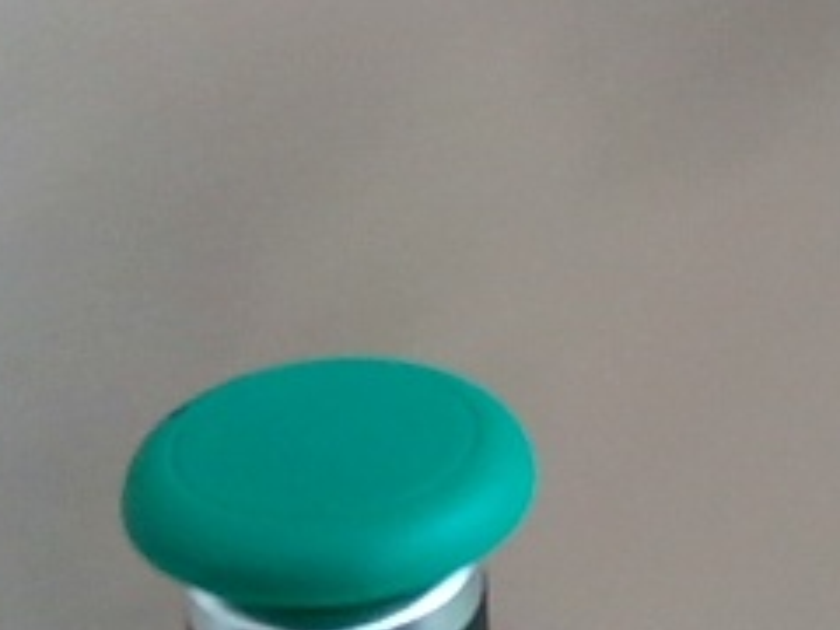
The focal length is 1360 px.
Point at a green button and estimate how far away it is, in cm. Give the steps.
Location: (306, 495)
Opposite edges: (139, 543), (521, 428)
Size in pixels = √((521 - 139)² + (543 - 428)²) = 399 px
Actual size ≈ 3.7 cm
Distance from the camera = focal length × actual size / size in pixels = 1360 × 3.7 / 399 = 12.6 cm
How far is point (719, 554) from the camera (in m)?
0.34
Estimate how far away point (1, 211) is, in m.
0.29
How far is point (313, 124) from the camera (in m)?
0.29
